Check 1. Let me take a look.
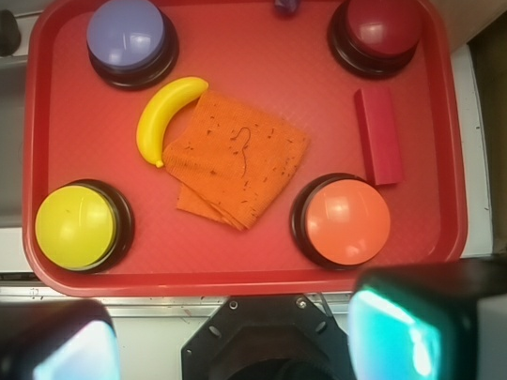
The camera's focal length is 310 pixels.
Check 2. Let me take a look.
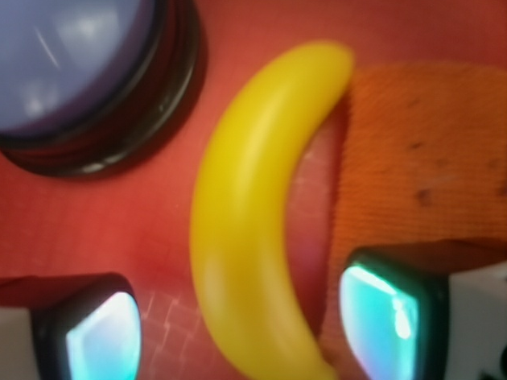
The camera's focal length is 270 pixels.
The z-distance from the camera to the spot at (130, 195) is 9.4 cm.
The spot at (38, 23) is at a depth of 6.7 cm.
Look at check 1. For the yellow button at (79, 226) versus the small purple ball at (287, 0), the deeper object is the small purple ball.
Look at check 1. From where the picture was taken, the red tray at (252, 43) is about 31.1 cm away.
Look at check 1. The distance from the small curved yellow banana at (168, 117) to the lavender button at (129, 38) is 7.8 cm.
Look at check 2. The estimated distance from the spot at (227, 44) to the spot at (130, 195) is 6.7 cm.
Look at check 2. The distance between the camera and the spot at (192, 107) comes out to 9.6 cm.
